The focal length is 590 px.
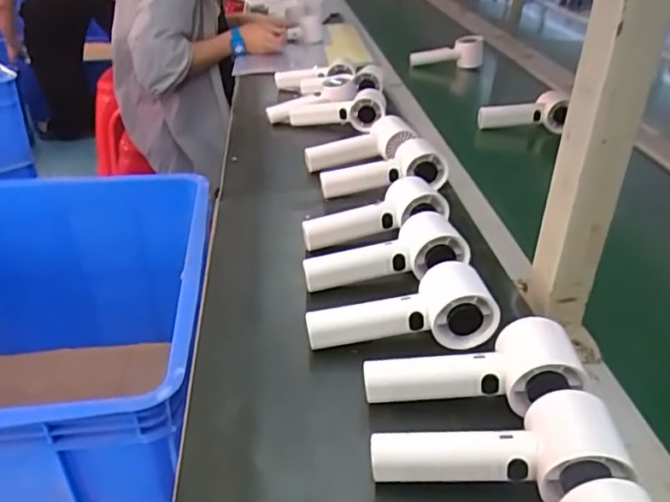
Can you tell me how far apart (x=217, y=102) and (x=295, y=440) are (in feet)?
4.630

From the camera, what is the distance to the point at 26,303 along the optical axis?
1024 mm

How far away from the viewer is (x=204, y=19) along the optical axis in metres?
1.517

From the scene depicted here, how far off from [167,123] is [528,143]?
98.4cm

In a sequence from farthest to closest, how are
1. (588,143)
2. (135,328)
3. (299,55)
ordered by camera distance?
(299,55), (135,328), (588,143)

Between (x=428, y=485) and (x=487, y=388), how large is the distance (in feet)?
0.279

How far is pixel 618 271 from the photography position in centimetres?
81.0

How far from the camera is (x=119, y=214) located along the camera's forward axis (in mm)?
943

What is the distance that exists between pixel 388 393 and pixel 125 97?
142.2 cm

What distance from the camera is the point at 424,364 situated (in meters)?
0.438

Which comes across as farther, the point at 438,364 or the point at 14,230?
the point at 14,230

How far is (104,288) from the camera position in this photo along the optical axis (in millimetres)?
1007

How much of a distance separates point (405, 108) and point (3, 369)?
0.892 metres

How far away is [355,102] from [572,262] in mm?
594

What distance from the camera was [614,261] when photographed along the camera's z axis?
813mm

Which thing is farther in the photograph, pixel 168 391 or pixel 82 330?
pixel 82 330

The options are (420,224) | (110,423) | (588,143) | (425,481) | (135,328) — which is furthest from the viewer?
(135,328)

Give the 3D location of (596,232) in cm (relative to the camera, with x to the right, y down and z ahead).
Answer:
(21.1, -1.5, 47.1)

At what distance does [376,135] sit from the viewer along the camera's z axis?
84.1 centimetres

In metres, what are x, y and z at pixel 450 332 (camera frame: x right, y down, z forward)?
(0.098, 0.069, 0.498)

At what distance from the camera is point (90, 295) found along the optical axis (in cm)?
101.7

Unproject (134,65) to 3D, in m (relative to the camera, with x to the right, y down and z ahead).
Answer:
(-0.504, -0.467, 1.473)

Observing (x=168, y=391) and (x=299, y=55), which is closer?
(x=168, y=391)
